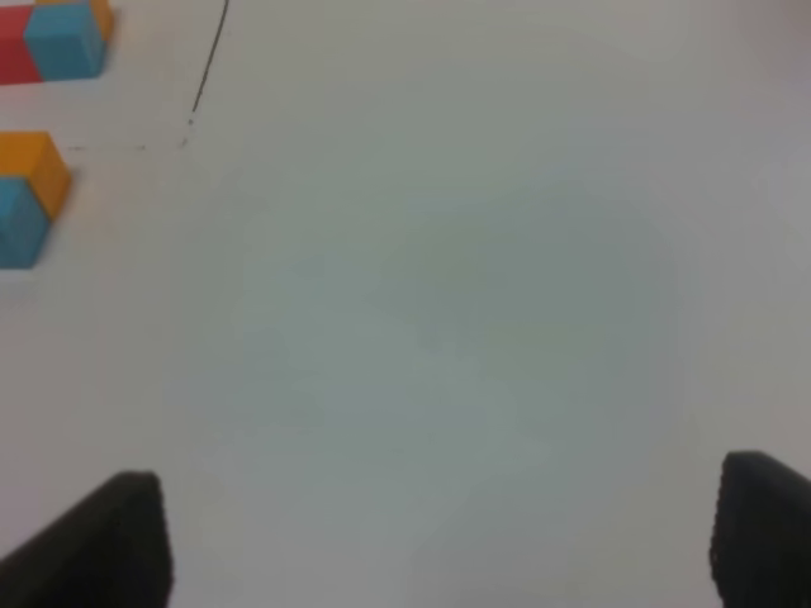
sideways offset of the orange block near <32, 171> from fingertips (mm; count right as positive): -198
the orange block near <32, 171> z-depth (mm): 404
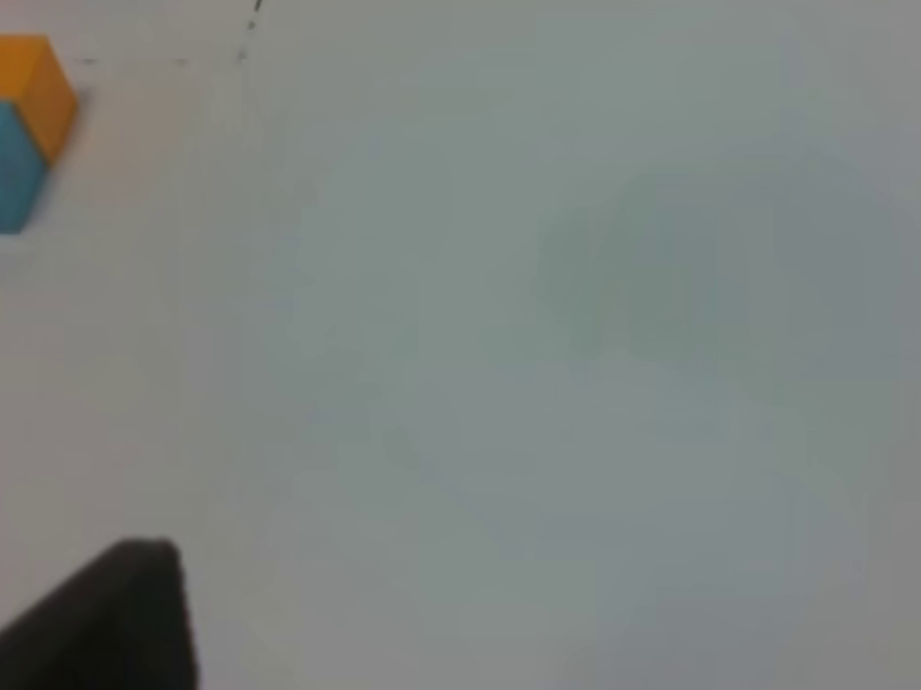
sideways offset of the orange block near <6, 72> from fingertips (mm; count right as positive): -196
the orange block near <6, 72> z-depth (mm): 410
